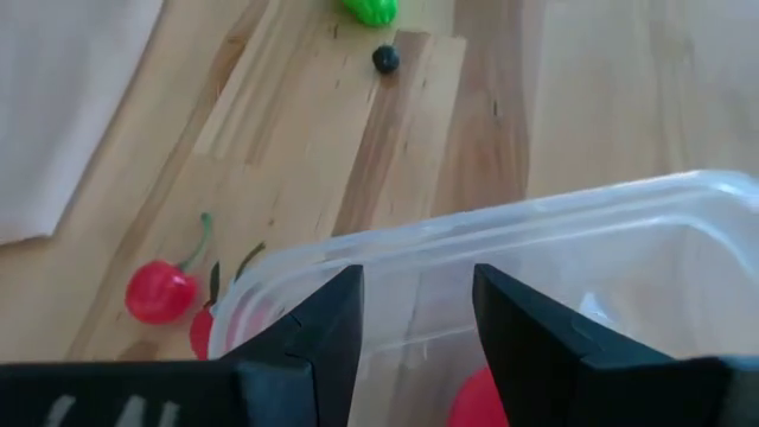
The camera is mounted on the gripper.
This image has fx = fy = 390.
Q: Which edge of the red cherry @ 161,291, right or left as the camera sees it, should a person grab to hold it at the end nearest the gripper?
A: right
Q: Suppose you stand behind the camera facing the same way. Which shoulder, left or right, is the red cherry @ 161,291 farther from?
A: right
